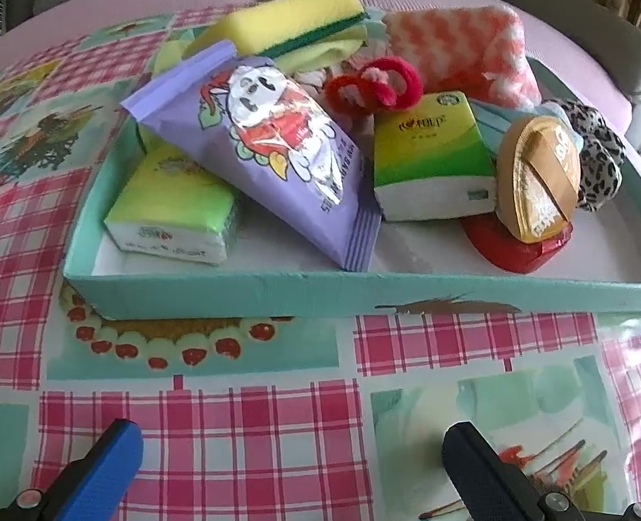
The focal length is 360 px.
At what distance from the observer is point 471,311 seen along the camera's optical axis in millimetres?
125

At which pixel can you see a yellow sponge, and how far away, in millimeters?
(289, 17), 154 millimeters

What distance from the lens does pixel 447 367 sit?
0.388 feet

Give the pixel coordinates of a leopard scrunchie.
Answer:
(599, 152)

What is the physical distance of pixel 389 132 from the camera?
0.482 ft

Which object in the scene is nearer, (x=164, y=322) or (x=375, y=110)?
(x=164, y=322)

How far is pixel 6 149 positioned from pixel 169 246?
0.208 m

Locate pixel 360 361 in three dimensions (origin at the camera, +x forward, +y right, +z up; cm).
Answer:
(11.7, 1.4, -3.4)

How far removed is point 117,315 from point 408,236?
0.380 feet

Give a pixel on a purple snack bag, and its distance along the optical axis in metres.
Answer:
(272, 140), 0.116 metres

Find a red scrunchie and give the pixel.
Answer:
[371,82]

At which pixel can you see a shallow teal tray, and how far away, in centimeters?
(342, 298), 11.1 centimeters

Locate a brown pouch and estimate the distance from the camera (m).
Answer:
(541, 175), 0.110 m

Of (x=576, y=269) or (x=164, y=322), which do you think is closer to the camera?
(x=164, y=322)

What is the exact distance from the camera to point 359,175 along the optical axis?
0.146m

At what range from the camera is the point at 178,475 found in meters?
0.090

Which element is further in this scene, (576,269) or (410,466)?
(576,269)

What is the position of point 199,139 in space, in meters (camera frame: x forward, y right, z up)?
(0.106, -0.037, 0.040)

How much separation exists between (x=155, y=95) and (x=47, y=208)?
10.6 cm

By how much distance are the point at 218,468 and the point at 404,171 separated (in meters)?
0.121

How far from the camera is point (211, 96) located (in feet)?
0.346

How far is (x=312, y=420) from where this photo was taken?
0.105 m

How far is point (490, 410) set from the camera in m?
0.110
